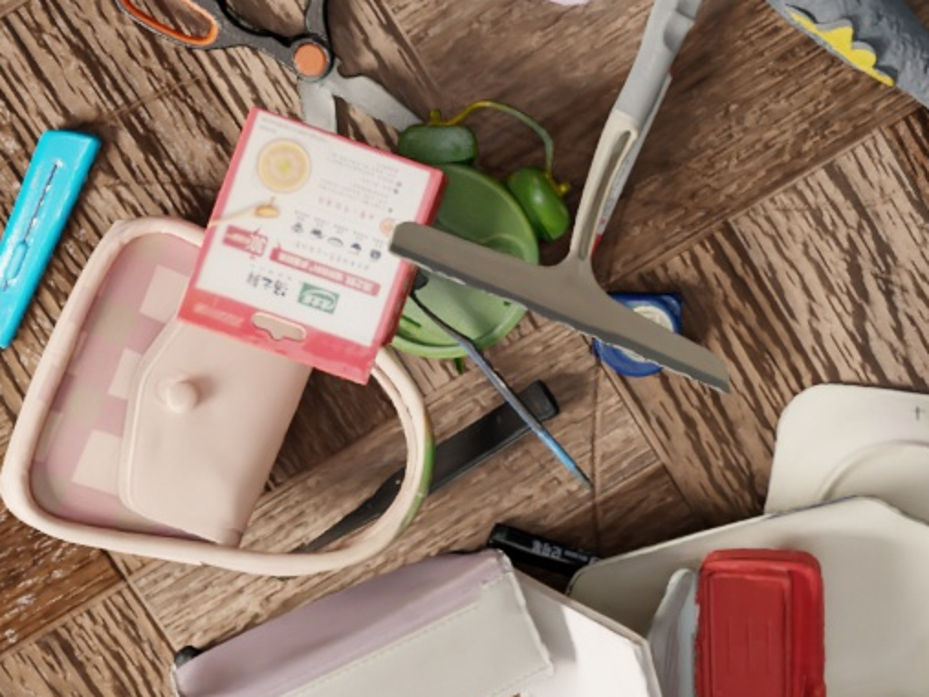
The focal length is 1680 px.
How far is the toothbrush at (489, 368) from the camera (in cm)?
99.0
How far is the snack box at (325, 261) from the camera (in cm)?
94.1
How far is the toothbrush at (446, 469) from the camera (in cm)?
105.3
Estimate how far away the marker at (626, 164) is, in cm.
102.5
